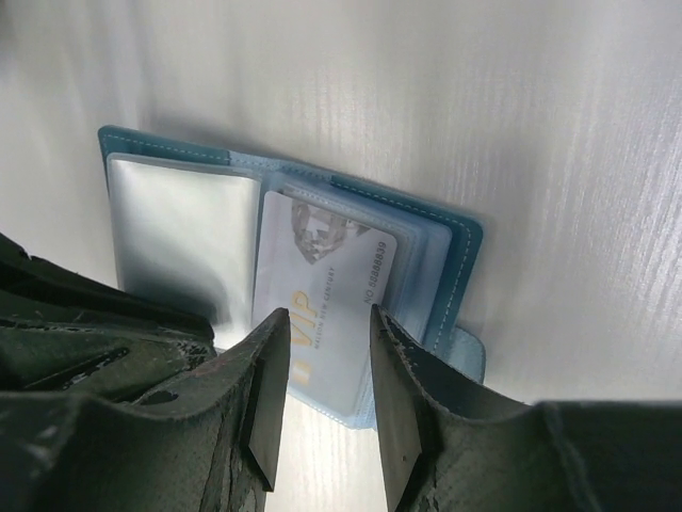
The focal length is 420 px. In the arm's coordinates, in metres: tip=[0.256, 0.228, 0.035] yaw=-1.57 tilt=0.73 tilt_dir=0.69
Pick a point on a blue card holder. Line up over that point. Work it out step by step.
Blue card holder: at (443, 340)
Where the gripper would land: (345, 305)
Gap right in the picture ≈ 0.036 m
Gap up in the picture ≈ -0.009 m
Picture right, in the arm's axes = (cos(yaw), sin(yaw)) = (cos(-1.57), sin(-1.57)) = (0.001, -1.000)
Picture up, in the arm's axes = (-sin(yaw), cos(yaw)) = (1.000, 0.001)
Move = gap right × picture right + gap up × picture up = 0.036 × (0.001, -1.000) + (-0.009) × (1.000, 0.001) = (-0.009, -0.036) m
Goal = tip + move = (0.256, 0.228) + (-0.009, -0.036) = (0.247, 0.192) m
Distance to move = √((-0.009)² + (-0.036)²) = 0.037 m
Lined up already (within 0.02 m)? 0.037 ≥ 0.02, so no
